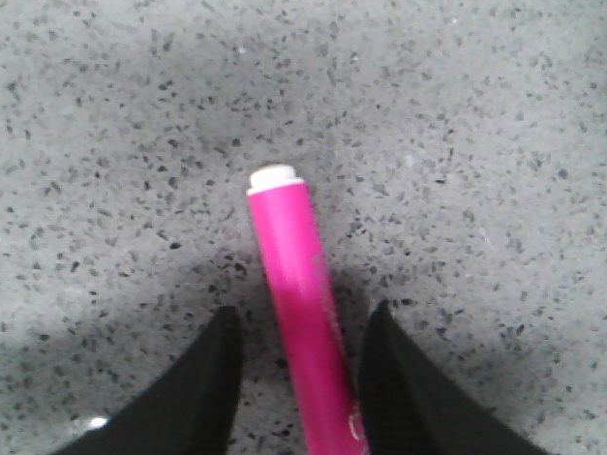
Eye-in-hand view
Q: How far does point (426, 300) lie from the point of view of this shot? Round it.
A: About 13 centimetres from the camera.
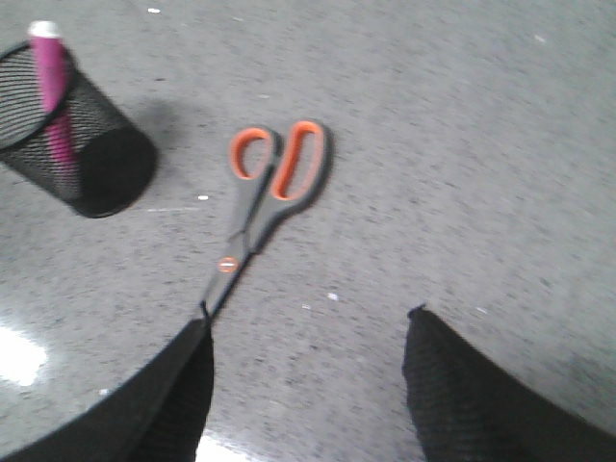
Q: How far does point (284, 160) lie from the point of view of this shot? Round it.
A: About 33 centimetres from the camera.
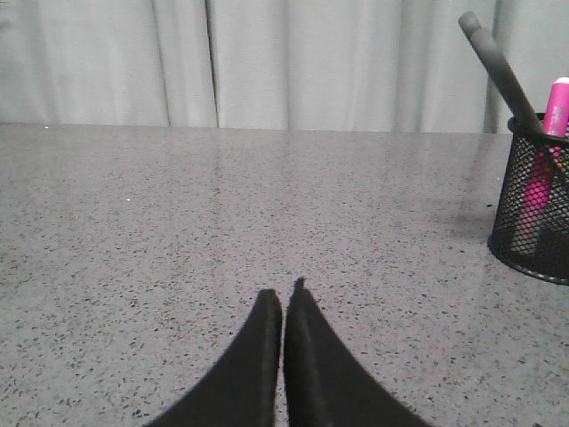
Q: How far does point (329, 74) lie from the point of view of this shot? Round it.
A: About 65 centimetres from the camera.
